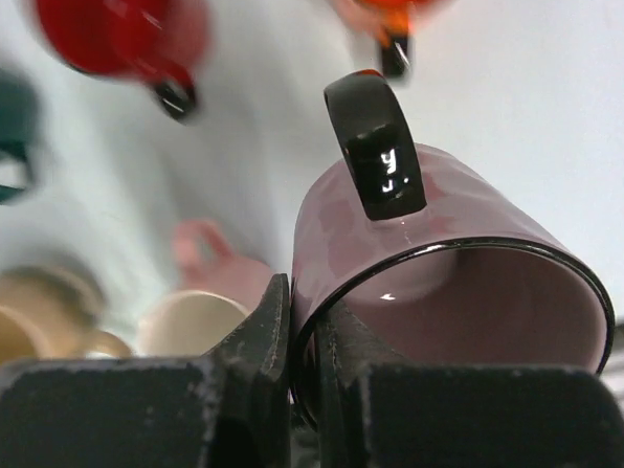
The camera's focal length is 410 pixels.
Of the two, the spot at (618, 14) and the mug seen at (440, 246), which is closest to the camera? the mug seen at (440, 246)
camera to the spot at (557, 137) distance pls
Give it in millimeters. approximately 308 mm
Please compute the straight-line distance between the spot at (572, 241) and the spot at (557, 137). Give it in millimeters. approximately 84 mm
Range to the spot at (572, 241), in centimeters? approximately 32.7 cm
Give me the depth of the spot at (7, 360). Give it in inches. approximately 12.5 in
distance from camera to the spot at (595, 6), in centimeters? approximately 28.5 cm
